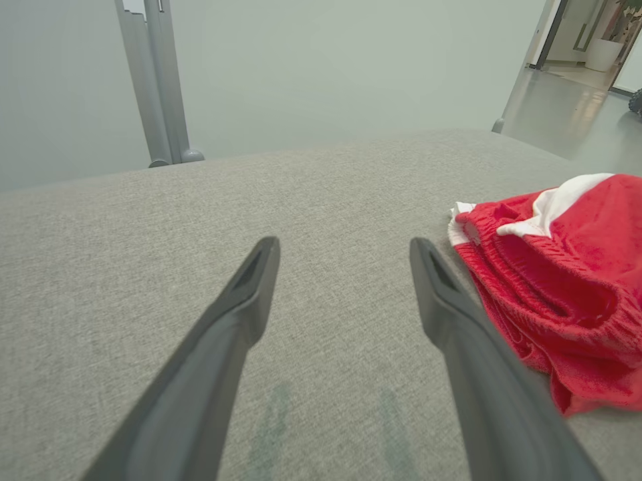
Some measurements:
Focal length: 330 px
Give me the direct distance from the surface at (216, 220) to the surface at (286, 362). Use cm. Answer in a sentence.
In the real scene, the surface at (216, 220) and the surface at (286, 362) are separated by 12.5 centimeters, point to point.

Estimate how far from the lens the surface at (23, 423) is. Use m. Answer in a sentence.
The surface at (23, 423) lies at roughly 0.126 meters from the camera.

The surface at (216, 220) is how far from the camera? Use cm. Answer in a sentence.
The range from the camera to the surface at (216, 220) is 23.8 centimeters.

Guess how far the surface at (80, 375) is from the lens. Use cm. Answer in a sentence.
The estimated depth of the surface at (80, 375) from the camera is 14.2 centimeters.

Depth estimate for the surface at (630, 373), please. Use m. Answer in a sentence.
Measured from the camera, the surface at (630, 373) is 0.150 meters away.

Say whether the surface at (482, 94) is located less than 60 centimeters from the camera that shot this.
no

